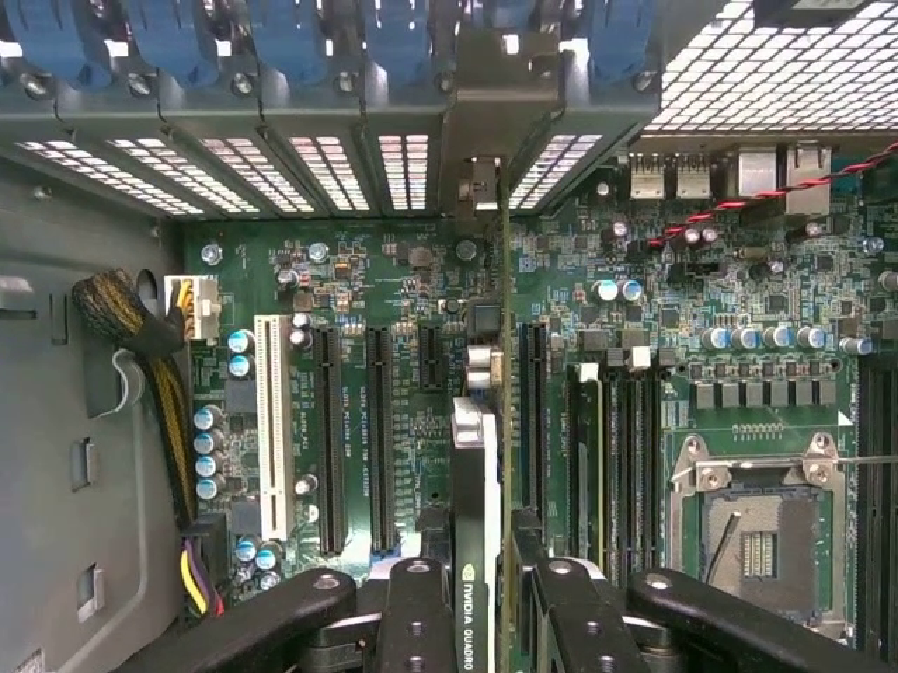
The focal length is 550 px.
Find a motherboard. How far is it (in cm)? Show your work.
Pixel: (684, 386)
Endpoints: (197, 412), (859, 412)
Apparent size = 859 - 197 = 662 px
Physical size ~ 27.4 cm
Depth = focal length * physical size / apparent size = 550 * 27.4 / 662 = 22.8 cm
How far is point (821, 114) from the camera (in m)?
0.175
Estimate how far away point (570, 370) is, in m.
0.226
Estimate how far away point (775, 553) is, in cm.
23.1
